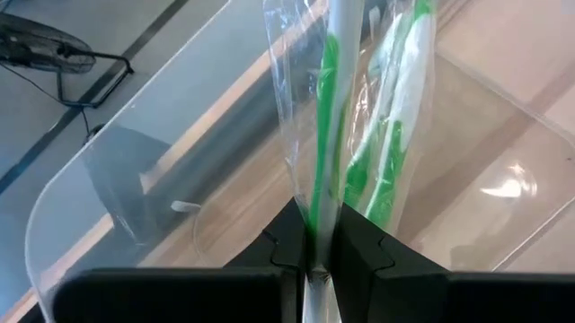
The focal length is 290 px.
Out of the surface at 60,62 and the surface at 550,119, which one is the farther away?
surface at 60,62
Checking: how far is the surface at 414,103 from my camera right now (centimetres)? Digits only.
11.9
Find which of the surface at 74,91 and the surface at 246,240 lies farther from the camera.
surface at 74,91
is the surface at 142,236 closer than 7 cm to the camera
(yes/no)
no
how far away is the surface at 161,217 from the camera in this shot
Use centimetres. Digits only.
16.1
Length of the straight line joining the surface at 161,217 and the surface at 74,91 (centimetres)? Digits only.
174.6
